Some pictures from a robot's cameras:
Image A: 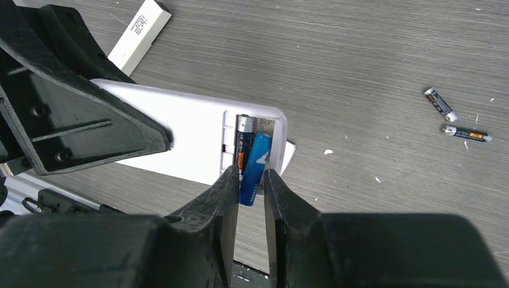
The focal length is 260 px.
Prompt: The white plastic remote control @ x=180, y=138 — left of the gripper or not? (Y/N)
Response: Y.

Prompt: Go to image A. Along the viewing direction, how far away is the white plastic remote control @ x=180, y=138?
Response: It's roughly 15.4 cm from the lens.

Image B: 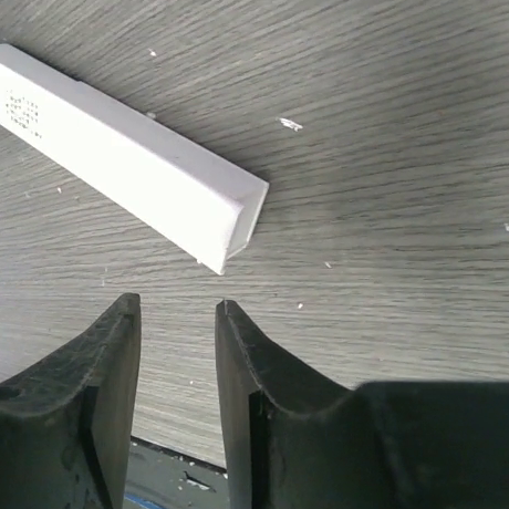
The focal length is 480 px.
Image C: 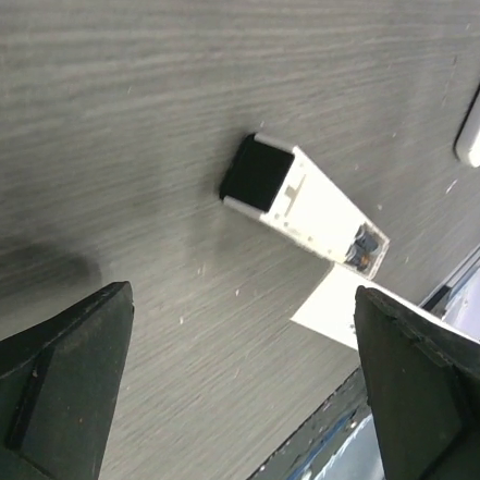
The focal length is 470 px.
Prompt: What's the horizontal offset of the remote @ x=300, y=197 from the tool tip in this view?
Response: From here, 2.3 cm right.

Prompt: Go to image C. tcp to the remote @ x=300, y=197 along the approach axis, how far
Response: The remote @ x=300, y=197 is 4.7 cm ahead.

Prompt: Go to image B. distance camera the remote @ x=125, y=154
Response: The depth is 17.7 cm.

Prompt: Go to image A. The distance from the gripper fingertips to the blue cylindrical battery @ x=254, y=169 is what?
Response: The fingertips are 0.6 cm from the blue cylindrical battery @ x=254, y=169.

